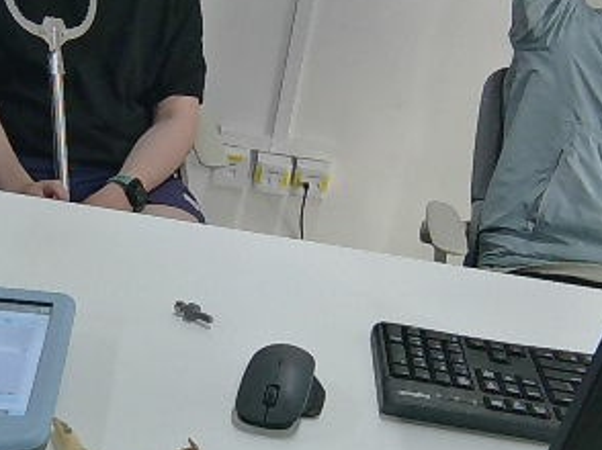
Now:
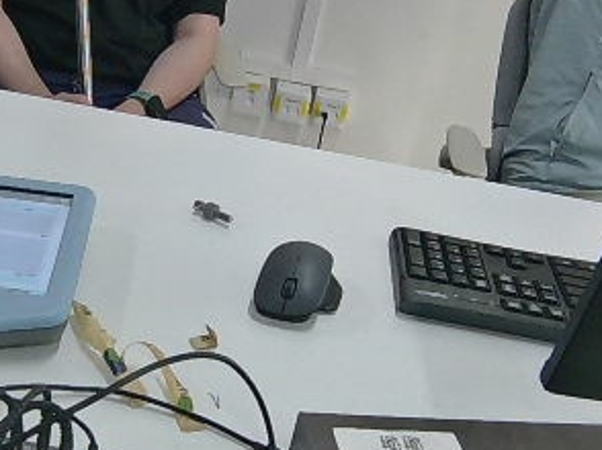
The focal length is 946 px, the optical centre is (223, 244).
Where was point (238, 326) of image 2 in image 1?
[221, 436]
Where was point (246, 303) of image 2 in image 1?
[229, 412]
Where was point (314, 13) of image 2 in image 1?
[292, 86]
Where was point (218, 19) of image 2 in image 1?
[197, 100]
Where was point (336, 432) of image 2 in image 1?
out of view
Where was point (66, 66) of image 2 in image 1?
[47, 153]
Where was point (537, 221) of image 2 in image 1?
[517, 309]
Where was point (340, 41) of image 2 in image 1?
[319, 113]
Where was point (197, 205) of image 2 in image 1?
[178, 306]
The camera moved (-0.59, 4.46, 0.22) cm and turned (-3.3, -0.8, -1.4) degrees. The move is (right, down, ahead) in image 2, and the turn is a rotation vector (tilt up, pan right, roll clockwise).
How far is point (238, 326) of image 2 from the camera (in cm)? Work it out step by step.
Match in image 1: (221, 436)
Lens distortion: small
With the camera's turn undone = (221, 436) rotated by (3.3, 0.8, 1.4) degrees = (230, 380)
Shift in y = 380 − 326 = 54 px
Pixels from centre = 380 − 244 = 136 px
Depth = (focal length × move down − pixels from centre × move ahead) / shift = (946 × 4.46 − 136 × 0.22) / 54 = (4219.16 − 29.92) / 54 = 4189.24 / 54 = 77.6 cm
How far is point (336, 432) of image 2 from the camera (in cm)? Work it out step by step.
Match in image 1: out of view, so can't triangulate
Depth ≈ 57.3 cm
